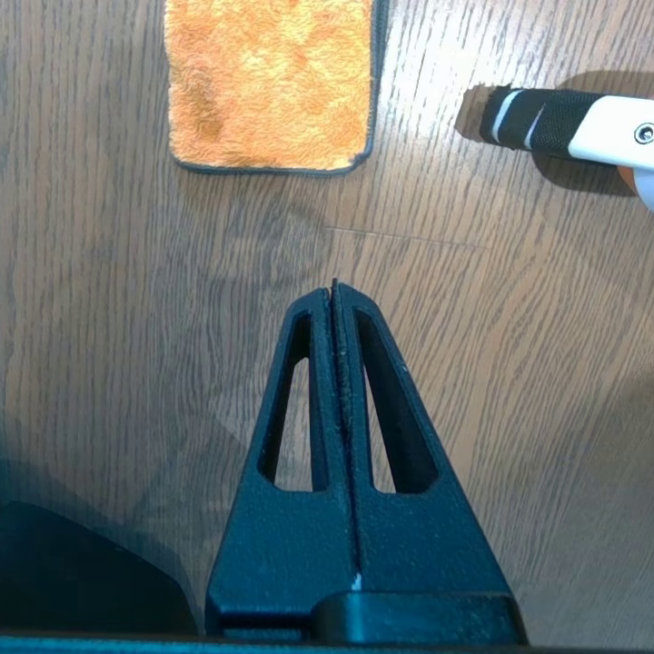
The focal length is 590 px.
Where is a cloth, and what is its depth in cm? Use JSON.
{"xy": [272, 86], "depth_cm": 39.2}
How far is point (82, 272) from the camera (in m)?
0.453
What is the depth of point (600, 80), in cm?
38.9
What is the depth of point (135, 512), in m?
0.535
